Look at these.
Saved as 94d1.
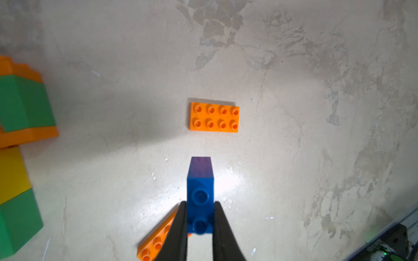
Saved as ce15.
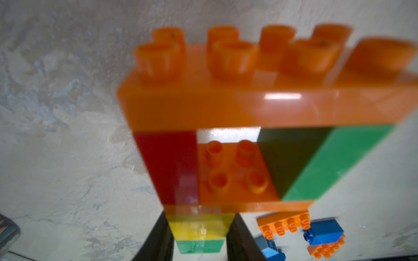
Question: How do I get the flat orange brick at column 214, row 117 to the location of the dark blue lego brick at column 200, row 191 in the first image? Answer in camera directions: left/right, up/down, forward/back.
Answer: left 0.016 m; down 0.047 m; back 0.090 m

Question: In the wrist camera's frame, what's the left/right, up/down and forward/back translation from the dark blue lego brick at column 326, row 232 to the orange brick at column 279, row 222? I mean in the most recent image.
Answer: left 0.073 m; up 0.023 m; back 0.016 m

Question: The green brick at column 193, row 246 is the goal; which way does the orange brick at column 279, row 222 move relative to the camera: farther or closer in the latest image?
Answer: closer

